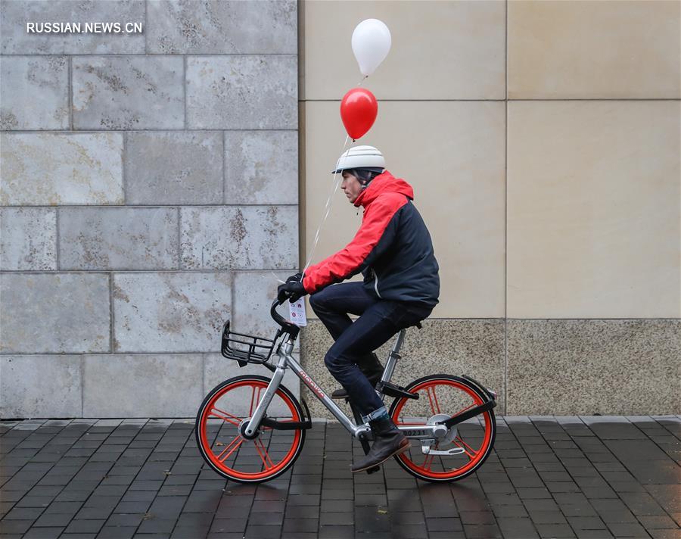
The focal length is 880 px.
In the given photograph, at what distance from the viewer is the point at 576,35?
6.93m

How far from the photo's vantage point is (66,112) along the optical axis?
6.99 meters

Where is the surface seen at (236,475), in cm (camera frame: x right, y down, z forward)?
(-65, 128, 547)

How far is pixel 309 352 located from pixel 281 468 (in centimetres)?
169

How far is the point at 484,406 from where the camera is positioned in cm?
540

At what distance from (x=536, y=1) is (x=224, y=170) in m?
2.80

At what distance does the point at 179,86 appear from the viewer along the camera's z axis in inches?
273

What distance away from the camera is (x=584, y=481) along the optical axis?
216 inches

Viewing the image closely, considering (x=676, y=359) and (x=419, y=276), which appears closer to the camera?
(x=419, y=276)

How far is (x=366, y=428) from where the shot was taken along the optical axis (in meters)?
5.28

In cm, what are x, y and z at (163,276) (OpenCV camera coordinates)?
(-141, 6, 701)

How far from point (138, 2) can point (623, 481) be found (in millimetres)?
4986

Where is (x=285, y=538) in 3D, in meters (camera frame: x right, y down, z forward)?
(-0.29, 1.42, 4.65)

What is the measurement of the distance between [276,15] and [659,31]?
3014 mm

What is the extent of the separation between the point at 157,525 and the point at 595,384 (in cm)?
380

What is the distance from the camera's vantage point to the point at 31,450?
6230 millimetres

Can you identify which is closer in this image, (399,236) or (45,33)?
(399,236)

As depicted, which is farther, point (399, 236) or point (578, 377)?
point (578, 377)

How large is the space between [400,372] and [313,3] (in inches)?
119

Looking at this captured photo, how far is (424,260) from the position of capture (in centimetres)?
517

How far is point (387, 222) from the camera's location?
503cm
